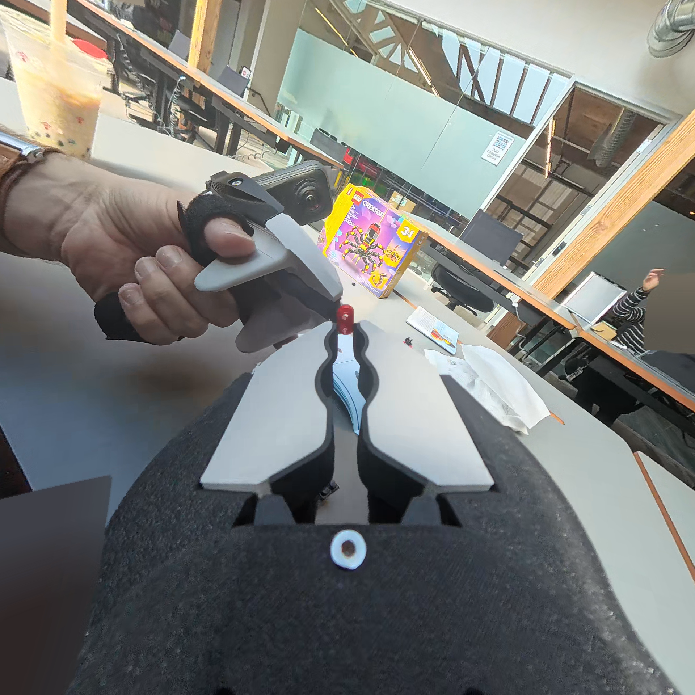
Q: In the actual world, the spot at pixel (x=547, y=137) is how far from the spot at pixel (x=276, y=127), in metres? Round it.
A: Somewhere around 4.01 m.
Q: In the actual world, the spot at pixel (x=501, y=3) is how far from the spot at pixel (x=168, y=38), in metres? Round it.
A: Somewhere around 4.26 m.
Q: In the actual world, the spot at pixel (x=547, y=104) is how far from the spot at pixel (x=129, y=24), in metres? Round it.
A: Somewhere around 4.60 m.
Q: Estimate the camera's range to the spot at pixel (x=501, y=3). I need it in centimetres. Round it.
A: I'd say 297 cm.
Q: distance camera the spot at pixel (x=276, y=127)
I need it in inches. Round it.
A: That's 87 in.
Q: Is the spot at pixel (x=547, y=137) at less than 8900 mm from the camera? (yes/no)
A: Yes
